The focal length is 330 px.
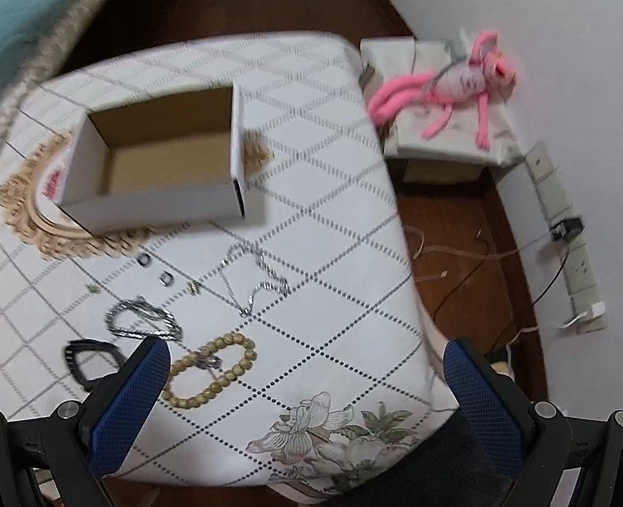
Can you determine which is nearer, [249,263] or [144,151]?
[249,263]

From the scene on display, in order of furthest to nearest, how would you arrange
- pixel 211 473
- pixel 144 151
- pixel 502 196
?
1. pixel 502 196
2. pixel 144 151
3. pixel 211 473

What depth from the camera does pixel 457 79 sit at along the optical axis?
0.658 meters

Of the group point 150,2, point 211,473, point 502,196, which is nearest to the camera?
point 211,473

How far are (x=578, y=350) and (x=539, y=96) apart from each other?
568 mm

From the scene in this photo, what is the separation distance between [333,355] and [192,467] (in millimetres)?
165

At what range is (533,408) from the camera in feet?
0.210

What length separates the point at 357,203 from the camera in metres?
0.325

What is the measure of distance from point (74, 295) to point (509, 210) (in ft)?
2.978

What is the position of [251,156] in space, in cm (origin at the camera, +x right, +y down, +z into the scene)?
(-6.5, -10.4, 33.6)

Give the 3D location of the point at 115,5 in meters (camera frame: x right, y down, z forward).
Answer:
(-1.056, -1.335, 1.132)

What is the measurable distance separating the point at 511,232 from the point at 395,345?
2.155 feet

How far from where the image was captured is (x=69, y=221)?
294 mm

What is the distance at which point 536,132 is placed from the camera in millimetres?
579

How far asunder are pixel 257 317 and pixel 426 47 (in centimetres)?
88.6

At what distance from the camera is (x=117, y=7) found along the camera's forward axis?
1121 mm

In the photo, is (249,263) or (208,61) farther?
(208,61)

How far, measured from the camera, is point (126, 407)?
2.89 inches

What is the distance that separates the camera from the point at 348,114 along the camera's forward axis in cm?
36.6

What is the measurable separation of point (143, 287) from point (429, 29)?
117.3 cm

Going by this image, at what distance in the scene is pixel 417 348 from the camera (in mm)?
281

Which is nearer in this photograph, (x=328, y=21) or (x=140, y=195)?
(x=140, y=195)

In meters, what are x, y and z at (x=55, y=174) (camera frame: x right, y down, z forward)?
(-0.325, -0.098, 0.312)
